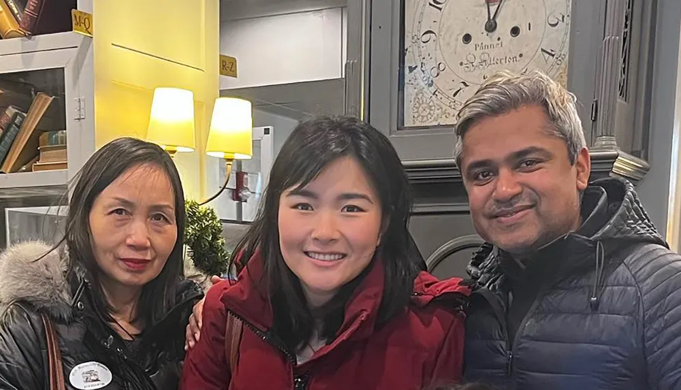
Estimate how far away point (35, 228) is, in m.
2.69
